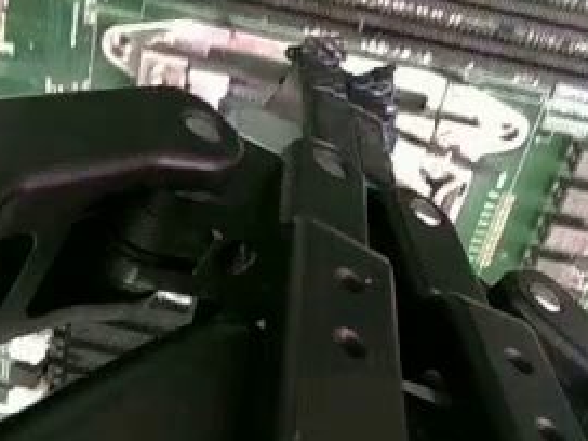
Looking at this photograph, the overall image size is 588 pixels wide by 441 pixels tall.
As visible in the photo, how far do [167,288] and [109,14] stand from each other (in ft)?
0.357

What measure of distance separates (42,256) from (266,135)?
0.044m

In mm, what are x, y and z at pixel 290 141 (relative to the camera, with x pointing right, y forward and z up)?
(-1, 122, 11)

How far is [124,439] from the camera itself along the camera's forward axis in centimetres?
7.0

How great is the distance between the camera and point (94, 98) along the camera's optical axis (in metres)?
0.105

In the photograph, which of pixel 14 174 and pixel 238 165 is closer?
pixel 14 174

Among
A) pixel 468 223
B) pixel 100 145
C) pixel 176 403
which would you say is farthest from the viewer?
pixel 468 223

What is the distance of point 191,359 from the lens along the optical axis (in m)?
0.082

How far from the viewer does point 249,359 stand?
0.085 metres

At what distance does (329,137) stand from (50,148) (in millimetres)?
49

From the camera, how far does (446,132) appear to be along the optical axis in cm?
20.1

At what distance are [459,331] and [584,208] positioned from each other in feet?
0.406

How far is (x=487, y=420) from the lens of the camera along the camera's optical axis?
3.35 inches

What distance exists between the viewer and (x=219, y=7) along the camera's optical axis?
0.192 meters

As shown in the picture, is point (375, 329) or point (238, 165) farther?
point (238, 165)

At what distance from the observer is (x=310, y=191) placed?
4.31 inches

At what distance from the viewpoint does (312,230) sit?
97 millimetres

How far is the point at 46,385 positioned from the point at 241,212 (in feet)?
0.504

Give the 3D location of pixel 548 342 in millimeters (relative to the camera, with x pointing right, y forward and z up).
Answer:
(32, 112, -15)

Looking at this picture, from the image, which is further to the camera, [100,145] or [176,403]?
[100,145]

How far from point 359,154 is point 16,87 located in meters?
0.113

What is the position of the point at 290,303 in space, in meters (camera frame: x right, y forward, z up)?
(0.000, 0.084, -0.008)

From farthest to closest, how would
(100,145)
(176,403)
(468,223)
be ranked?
1. (468,223)
2. (100,145)
3. (176,403)
